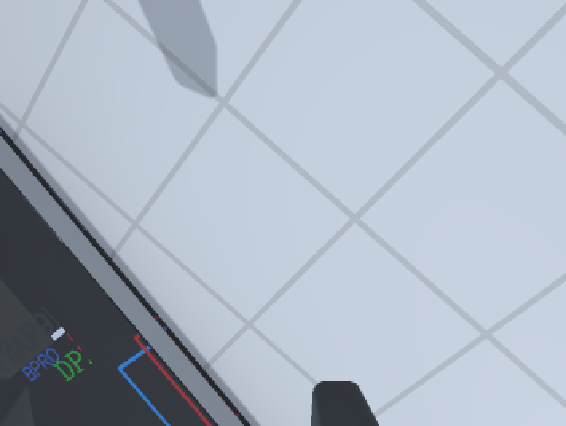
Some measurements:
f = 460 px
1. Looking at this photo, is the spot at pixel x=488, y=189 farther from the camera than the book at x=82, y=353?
No
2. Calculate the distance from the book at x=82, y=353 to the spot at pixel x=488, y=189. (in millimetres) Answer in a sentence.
A straight line from the book at x=82, y=353 to the spot at pixel x=488, y=189 would be 130 millimetres long.
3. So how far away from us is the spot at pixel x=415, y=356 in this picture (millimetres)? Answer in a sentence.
The camera is separated from the spot at pixel x=415, y=356 by 134 millimetres.
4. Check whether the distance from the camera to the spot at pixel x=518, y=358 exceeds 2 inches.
Yes
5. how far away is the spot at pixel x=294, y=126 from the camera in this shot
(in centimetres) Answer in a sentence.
The camera is separated from the spot at pixel x=294, y=126 by 12.4 centimetres.
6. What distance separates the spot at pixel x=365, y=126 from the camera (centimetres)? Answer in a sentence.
In this image, the depth of the spot at pixel x=365, y=126 is roughly 12.0 centimetres.
